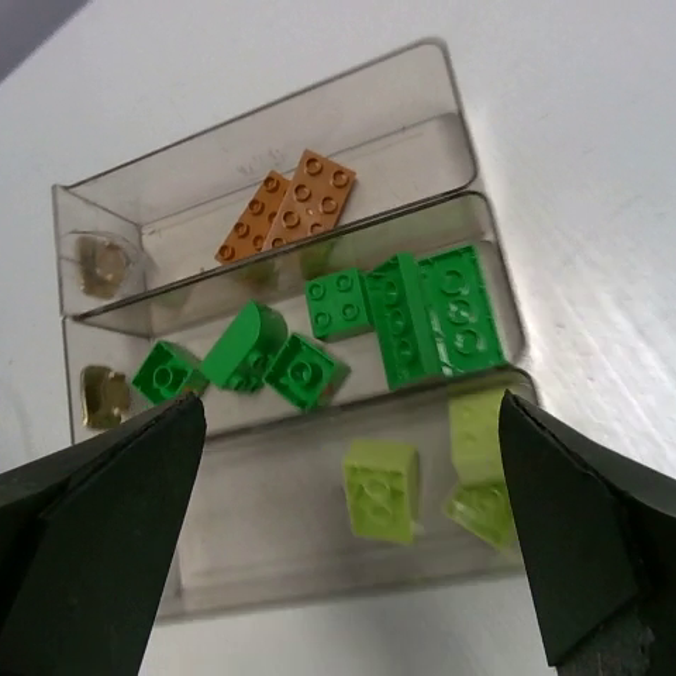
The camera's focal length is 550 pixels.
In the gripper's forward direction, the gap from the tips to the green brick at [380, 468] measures 3.7 cm.
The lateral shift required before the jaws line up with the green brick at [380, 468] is 0.9 cm right.
